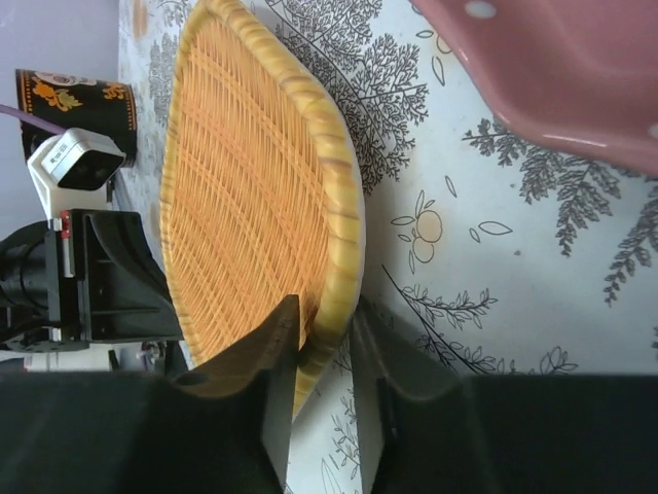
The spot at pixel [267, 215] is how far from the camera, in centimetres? About 18.3 centimetres from the camera.
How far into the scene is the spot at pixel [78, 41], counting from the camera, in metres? Depth: 0.540 metres.
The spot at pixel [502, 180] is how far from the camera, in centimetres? 10.1 centimetres, roughly.
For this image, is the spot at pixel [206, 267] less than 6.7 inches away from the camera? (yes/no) no
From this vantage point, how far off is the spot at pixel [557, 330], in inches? Looks like 3.6 inches.
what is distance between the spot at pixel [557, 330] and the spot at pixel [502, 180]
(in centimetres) Roughly 3.8 centimetres in a straight line.
